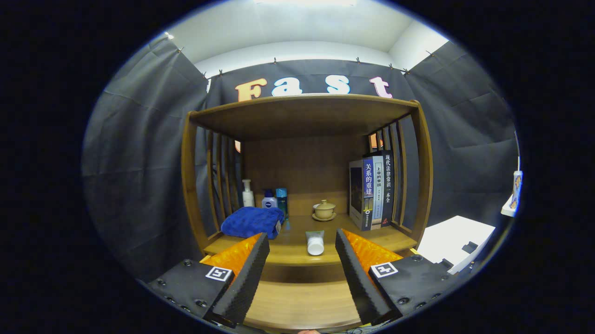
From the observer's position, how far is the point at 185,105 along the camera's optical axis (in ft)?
2.557

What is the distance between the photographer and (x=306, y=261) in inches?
11.77

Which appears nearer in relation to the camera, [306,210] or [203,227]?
[203,227]

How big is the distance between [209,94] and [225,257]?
1519 millimetres

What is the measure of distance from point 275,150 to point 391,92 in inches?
50.65

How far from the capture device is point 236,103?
0.930ft

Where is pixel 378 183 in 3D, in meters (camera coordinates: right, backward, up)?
(0.227, -0.416, -0.038)

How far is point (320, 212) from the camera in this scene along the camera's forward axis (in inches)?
21.56

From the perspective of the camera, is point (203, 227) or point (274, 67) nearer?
point (203, 227)

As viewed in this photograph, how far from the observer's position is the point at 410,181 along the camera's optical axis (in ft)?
3.316

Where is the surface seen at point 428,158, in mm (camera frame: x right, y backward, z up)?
(308, -276, 40)

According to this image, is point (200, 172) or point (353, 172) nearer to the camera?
point (353, 172)

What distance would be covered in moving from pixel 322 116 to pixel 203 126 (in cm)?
34.7

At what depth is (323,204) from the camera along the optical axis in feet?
1.862

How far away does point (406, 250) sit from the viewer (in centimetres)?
28.6

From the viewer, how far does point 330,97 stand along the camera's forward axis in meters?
0.275

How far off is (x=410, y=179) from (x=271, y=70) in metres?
1.598

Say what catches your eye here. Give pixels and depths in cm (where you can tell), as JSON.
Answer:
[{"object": "small white tube", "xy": [314, 242], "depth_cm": 33.1}, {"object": "white box", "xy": [458, 240]}, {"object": "wooden countertop", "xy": [292, 253], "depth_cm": 34.0}, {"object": "saucer", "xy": [324, 218], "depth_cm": 55.0}, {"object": "back stand bottles", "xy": [270, 197], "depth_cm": 57.7}, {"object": "pulled-out drawer", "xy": [302, 304]}]
